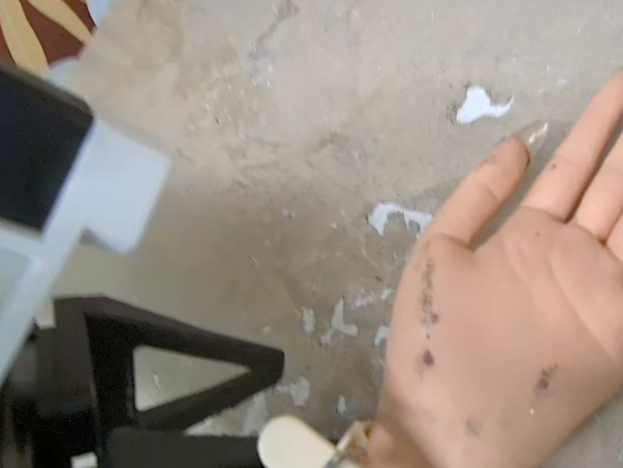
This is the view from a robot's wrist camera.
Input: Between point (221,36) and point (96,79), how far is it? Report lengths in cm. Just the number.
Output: 20.2
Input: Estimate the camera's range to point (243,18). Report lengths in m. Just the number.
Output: 0.472
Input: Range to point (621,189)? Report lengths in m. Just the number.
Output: 0.171
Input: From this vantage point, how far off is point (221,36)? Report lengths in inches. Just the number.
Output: 19.1
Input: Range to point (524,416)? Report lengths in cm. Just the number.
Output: 14.9
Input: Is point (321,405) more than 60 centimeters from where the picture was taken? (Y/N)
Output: N
